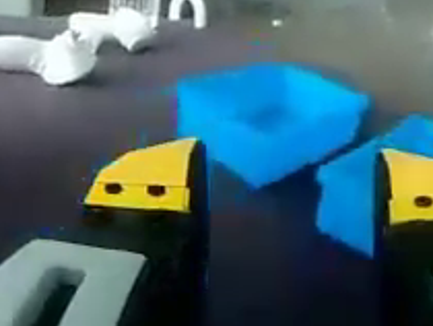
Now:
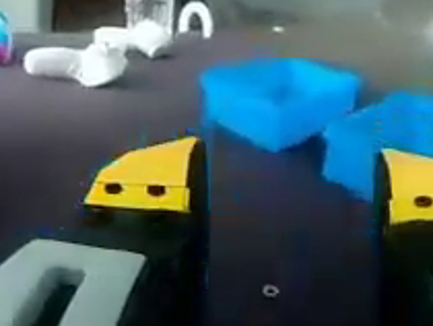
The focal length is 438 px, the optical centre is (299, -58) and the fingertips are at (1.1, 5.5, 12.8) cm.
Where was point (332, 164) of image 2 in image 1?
[328, 208]
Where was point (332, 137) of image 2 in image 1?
[329, 181]
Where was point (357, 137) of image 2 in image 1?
[357, 177]
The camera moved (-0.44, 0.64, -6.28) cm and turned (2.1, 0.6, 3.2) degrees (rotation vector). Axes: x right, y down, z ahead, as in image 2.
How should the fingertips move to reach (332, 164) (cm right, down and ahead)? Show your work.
Match in image 1: (328, 208)
Lens distortion: too large to triangulate
Depth by eye ≈ 34.9 cm
Right of the camera ≈ 2.9 cm
Down from the camera ≈ 19.5 cm
From the fingertips = (right, down, depth) - fingertips = (2.9, 19.5, 34.9) - (1.1, 5.5, 12.8) = (1.8, 14.0, 22.1) cm
Between the fingers? no
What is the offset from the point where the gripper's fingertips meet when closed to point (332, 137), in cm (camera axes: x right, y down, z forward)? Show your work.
Match in image 1: (329, 181)
Lens distortion: too large to triangulate
Depth by eye ≈ 35.1 cm
Right of the camera ≈ 2.9 cm
Down from the camera ≈ 16.8 cm
From the fingertips = (right, down, depth) - fingertips = (2.9, 16.8, 35.1) - (1.1, 5.5, 12.8) = (1.8, 11.3, 22.3) cm
Between the fingers? no
